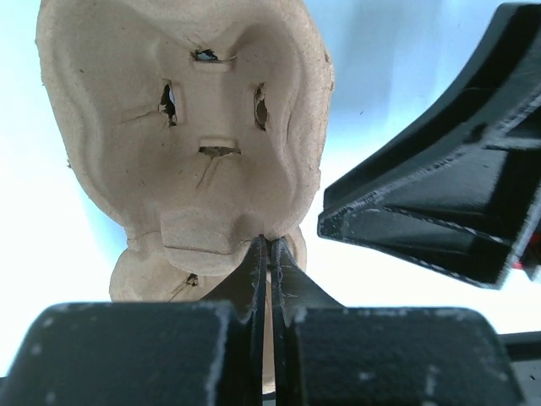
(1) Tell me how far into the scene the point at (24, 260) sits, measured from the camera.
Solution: approximately 0.251 meters
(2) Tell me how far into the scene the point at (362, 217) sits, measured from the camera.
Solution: approximately 0.143 meters
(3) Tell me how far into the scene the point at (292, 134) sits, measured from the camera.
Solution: approximately 0.119 meters
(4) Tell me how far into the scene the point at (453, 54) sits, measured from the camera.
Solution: approximately 0.231 meters
